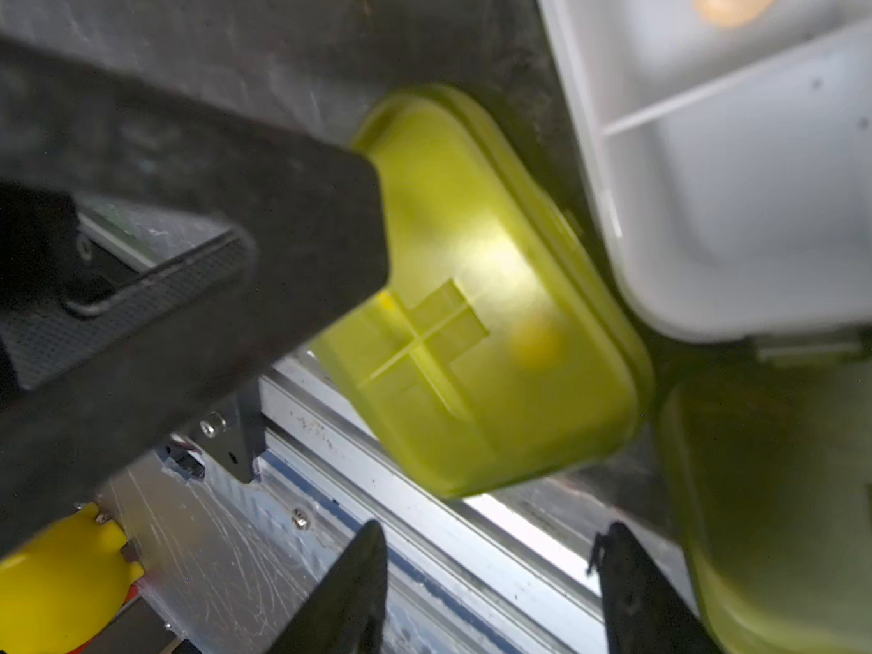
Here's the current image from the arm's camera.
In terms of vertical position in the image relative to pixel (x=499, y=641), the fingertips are further up.
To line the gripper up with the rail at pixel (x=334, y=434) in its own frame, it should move 6.2 centimeters to the left and 2.6 centimeters down.
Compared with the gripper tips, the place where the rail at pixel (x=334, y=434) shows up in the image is higher.
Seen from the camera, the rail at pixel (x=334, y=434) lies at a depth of 15.9 centimeters.
